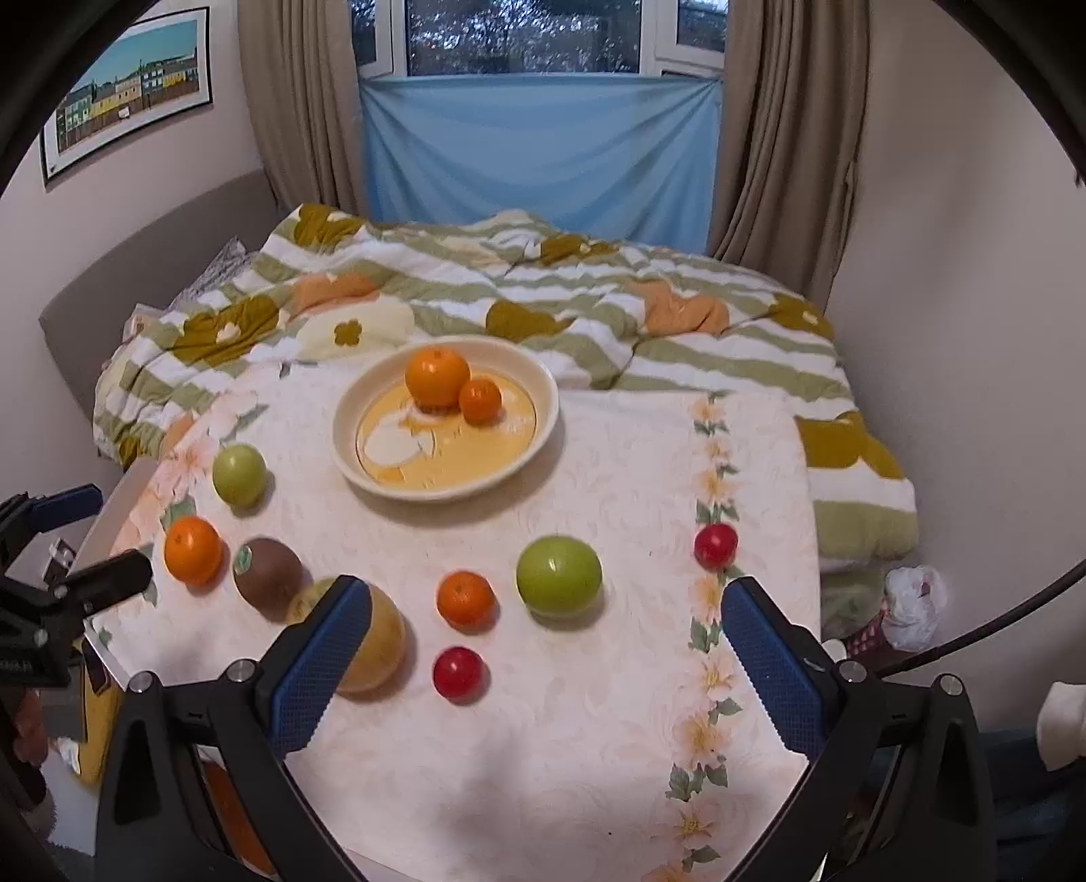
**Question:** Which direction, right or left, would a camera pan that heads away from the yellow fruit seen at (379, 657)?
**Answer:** right

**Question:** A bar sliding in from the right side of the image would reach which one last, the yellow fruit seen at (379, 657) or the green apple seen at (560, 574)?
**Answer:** the yellow fruit

